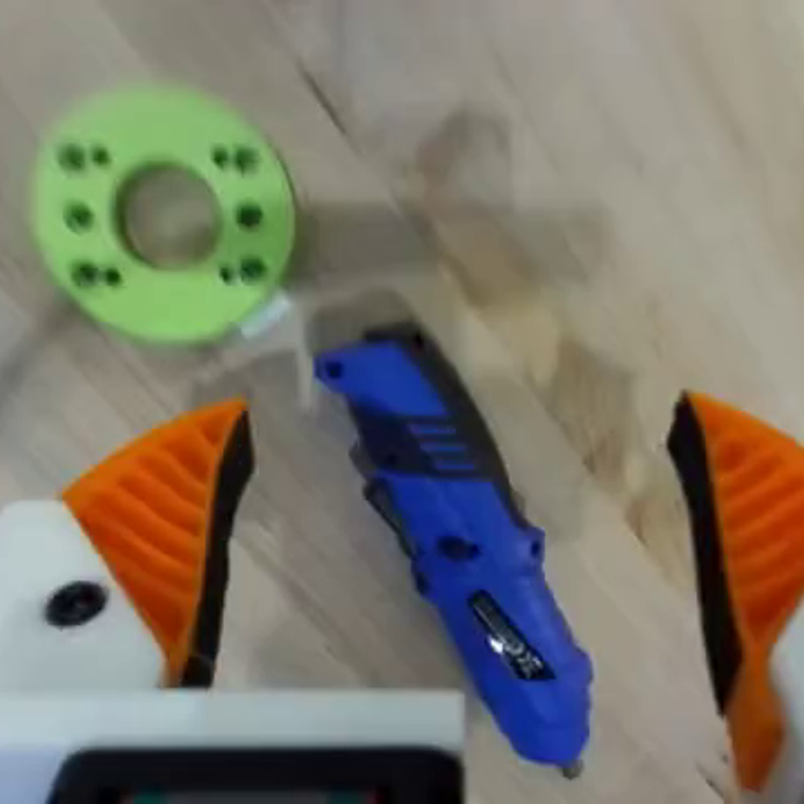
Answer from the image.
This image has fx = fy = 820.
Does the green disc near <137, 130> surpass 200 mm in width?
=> no
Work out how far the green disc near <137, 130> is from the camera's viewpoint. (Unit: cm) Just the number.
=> 27.9
